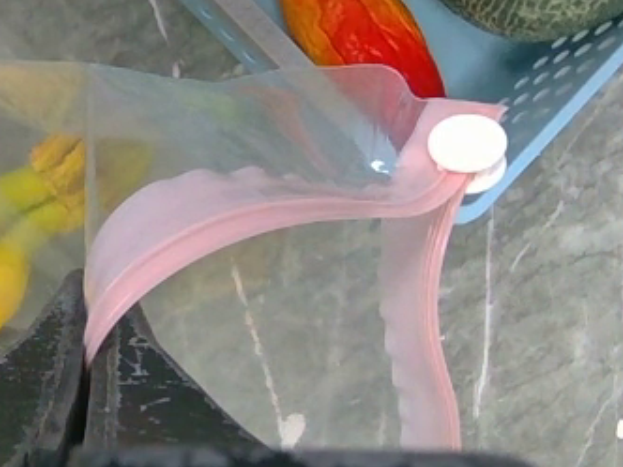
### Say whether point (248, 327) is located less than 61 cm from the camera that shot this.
yes

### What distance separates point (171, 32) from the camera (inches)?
16 in

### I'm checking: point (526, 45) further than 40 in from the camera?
no

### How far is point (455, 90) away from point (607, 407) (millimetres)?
182 mm

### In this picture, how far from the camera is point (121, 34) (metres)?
0.39 m

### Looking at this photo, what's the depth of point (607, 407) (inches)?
18 in

